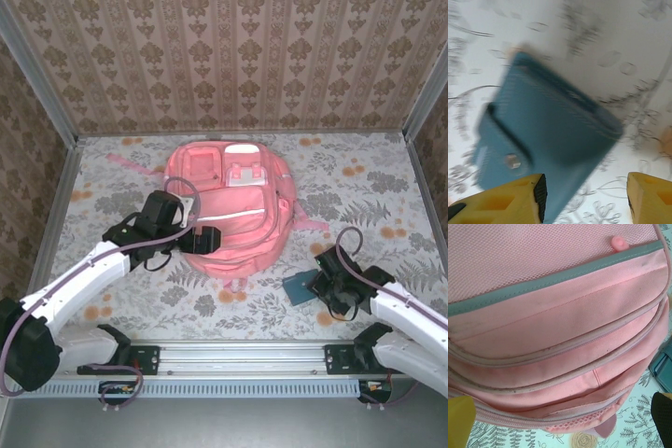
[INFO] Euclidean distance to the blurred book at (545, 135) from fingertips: 3.3 cm
